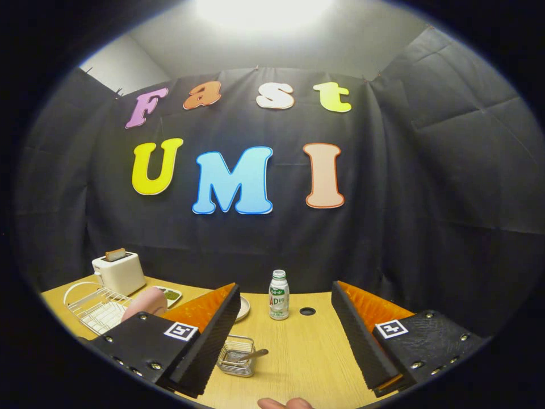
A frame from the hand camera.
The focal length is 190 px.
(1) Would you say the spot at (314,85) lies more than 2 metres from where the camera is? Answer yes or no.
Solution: No
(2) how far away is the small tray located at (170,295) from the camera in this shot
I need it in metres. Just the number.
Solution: 0.553
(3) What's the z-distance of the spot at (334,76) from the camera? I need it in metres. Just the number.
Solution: 0.767
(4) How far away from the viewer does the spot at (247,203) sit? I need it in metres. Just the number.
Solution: 0.715
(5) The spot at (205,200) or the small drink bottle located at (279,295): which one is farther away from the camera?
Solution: spot at (205,200)
